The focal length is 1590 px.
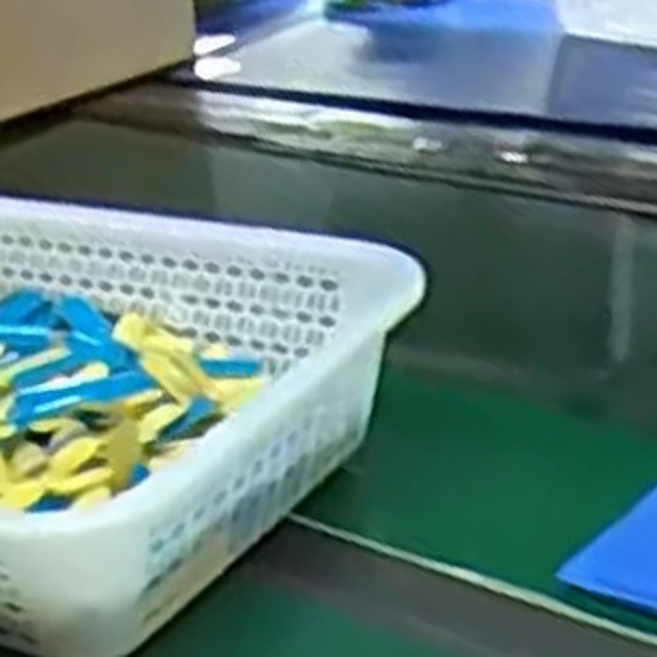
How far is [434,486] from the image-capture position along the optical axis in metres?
1.818

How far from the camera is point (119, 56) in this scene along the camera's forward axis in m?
1.464

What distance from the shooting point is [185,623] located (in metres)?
0.616

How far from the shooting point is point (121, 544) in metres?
0.554

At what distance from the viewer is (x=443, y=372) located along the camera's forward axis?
177.5 cm

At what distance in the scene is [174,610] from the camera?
1.974ft

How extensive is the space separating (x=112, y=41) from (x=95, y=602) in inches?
38.01

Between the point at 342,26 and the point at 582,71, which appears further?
the point at 342,26

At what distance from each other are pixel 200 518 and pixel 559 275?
3.931 ft

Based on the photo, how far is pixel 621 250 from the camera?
173.2 centimetres

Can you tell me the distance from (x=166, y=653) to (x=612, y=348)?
1.228 meters

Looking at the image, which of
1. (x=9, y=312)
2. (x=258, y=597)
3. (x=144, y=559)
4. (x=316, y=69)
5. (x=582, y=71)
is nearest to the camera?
(x=144, y=559)

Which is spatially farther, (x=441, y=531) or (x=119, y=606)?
(x=441, y=531)

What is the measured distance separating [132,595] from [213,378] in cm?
16.5

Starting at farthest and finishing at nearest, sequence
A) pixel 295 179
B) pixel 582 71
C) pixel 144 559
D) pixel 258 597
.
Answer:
pixel 295 179 → pixel 582 71 → pixel 258 597 → pixel 144 559

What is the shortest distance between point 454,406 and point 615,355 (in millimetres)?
186

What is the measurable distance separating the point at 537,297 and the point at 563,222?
3.48 inches

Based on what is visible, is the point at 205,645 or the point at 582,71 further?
the point at 582,71

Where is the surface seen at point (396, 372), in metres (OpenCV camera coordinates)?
(0.074, 0.049, 1.752)

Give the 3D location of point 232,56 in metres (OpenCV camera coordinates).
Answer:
(-0.091, -0.256, 1.523)

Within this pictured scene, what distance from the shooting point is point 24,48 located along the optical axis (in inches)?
53.26

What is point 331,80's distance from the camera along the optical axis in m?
1.539

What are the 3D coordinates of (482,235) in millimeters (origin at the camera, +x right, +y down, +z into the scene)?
(164, -99, 1724)
